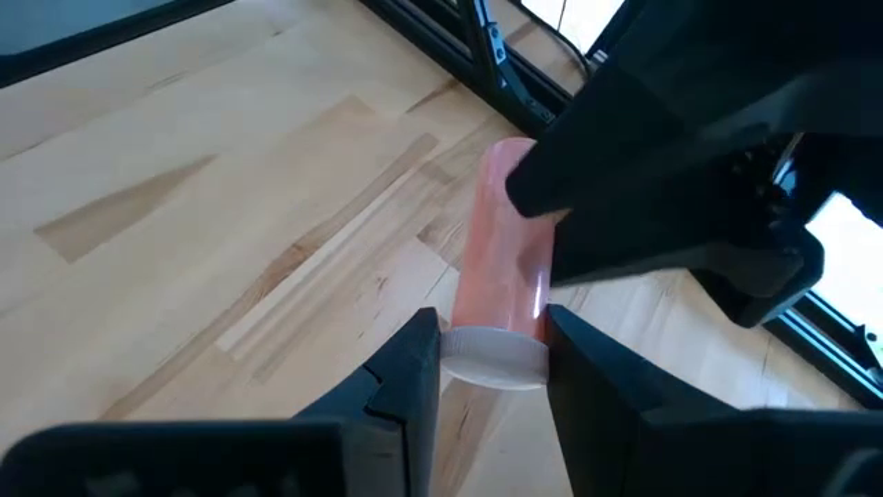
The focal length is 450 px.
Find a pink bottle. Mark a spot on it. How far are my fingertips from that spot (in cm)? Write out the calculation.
Where the fingertips would meet: pixel (493, 324), depth ≈ 10.9 cm
Pink bottle: pixel (494, 352), depth ≈ 9.0 cm
Forward = object depth − fingertip depth = 9.0 − 10.9 = -1.9 cm
Right of the fingertips ≈ -0.2 cm
Down from the fingertips ≈ 0.3 cm
Total distance = √(forward² + right² + down²) = √((-1.9)² + (-0.2)² + 0.3²) = 1.9 cm
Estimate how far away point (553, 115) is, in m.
0.47
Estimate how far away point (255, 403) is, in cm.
26.1
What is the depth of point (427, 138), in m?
0.40
